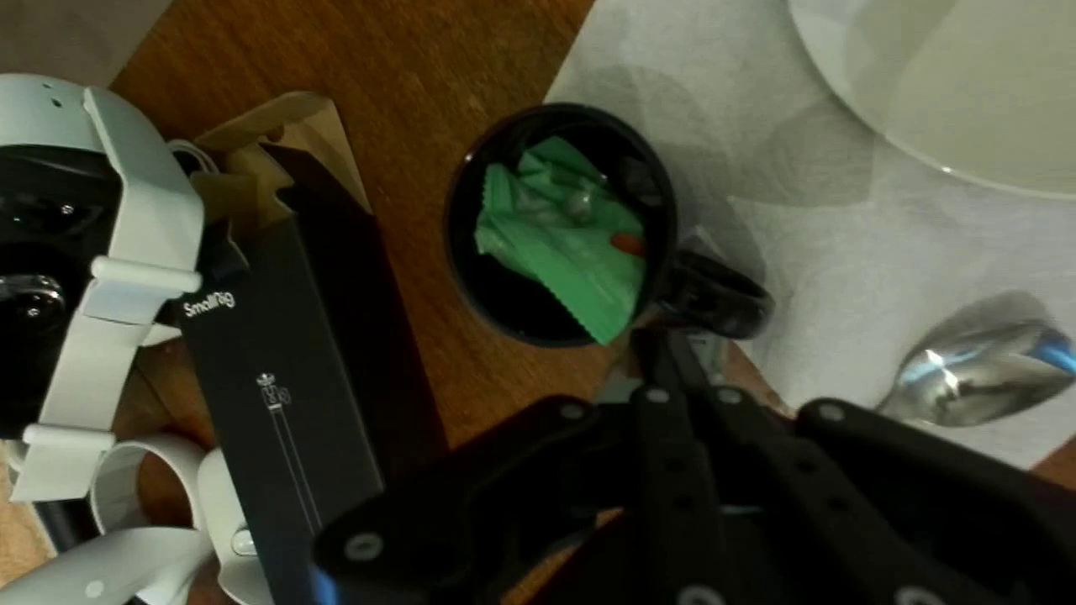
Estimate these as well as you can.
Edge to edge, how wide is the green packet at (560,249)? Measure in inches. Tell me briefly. Edge to edge, the green packet at (560,249) spans 3 inches.
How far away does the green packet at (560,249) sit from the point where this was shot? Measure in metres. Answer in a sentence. Measured from the camera, the green packet at (560,249) is 0.21 metres away.
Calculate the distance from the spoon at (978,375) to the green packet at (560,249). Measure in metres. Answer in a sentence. A straight line from the spoon at (978,375) to the green packet at (560,249) would be 0.17 metres long.
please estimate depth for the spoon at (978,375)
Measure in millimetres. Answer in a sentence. The range from the camera to the spoon at (978,375) is 238 millimetres.
